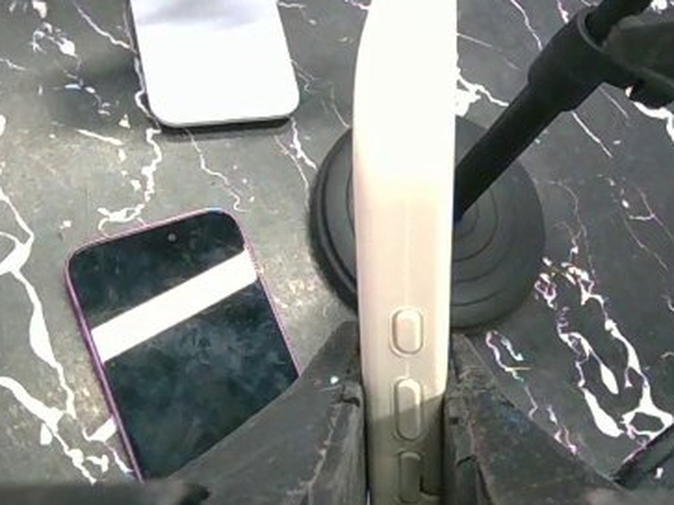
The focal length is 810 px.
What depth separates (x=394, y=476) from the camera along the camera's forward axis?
0.371 feet

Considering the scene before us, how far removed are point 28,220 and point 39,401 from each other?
0.073 metres

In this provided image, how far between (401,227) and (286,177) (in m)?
0.273

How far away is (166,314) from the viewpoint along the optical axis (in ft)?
1.063

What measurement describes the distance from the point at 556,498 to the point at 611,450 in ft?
1.031

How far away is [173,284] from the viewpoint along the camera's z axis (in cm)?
32.8

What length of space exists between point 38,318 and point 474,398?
9.86 inches

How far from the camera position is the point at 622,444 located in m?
0.363

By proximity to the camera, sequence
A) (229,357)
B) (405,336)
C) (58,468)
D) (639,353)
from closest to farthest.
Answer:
1. (405,336)
2. (58,468)
3. (229,357)
4. (639,353)

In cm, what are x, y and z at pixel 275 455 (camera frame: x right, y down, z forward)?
(-0.6, 2.2, 8.7)

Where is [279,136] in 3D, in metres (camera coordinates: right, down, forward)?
(-0.025, -0.053, 0.371)

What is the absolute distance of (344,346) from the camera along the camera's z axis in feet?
0.431

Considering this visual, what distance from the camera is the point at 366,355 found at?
0.352 ft

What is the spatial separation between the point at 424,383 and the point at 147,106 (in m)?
0.280

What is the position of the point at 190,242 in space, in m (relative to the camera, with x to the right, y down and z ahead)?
(-0.059, -0.004, 0.335)

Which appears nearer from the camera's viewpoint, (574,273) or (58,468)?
(58,468)

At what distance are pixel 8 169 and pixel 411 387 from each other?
0.894 ft

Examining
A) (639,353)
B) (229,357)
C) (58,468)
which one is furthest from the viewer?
(639,353)

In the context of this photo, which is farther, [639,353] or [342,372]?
[639,353]

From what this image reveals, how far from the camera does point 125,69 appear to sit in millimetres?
362

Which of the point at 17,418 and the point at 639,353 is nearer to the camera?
the point at 17,418

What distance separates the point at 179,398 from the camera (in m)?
0.315

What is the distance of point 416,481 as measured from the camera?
113 millimetres
